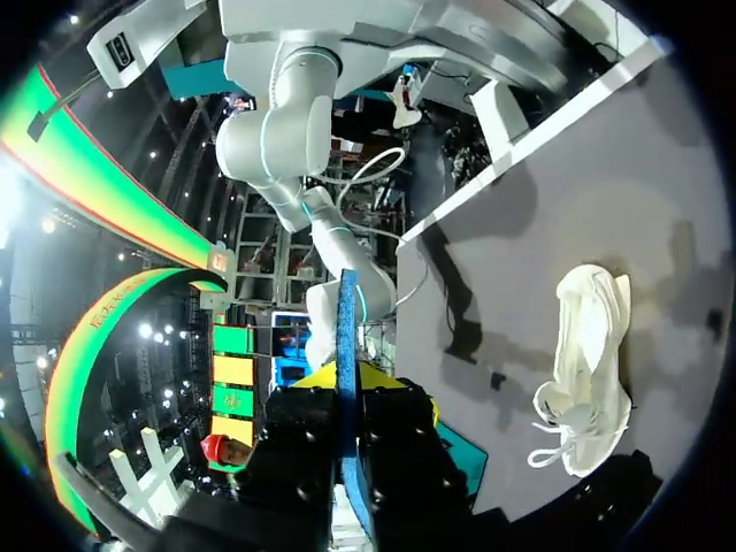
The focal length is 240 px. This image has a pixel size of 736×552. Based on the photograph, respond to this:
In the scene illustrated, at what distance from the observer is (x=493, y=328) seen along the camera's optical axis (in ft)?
1.449

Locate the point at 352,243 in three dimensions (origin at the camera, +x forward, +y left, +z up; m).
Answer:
(0.539, 0.016, 0.071)

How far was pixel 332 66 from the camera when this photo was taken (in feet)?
1.172

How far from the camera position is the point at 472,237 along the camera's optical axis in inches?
21.31

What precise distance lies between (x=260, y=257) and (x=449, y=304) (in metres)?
1.979

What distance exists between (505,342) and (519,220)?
23.8 cm

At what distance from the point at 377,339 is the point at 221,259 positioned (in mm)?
5216

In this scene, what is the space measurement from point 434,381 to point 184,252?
235.93 inches

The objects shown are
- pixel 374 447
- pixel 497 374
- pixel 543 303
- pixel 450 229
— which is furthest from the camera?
pixel 450 229

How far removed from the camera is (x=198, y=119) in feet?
15.134

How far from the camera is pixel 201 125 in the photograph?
4.878 m

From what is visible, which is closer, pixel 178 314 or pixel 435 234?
pixel 435 234

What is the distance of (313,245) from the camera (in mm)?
2346

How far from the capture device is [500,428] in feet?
1.173

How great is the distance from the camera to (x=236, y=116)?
0.922 feet

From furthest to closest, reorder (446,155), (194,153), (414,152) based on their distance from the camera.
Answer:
(194,153)
(414,152)
(446,155)

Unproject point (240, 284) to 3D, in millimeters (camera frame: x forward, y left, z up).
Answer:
(2116, 1122, -91)

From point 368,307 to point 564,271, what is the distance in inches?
14.27

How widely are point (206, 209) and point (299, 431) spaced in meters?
7.562

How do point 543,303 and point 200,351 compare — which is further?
point 200,351

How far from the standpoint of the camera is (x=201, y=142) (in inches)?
200.58

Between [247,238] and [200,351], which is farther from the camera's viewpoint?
[200,351]

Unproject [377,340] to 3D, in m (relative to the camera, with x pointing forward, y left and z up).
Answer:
(3.586, -0.276, -0.996)
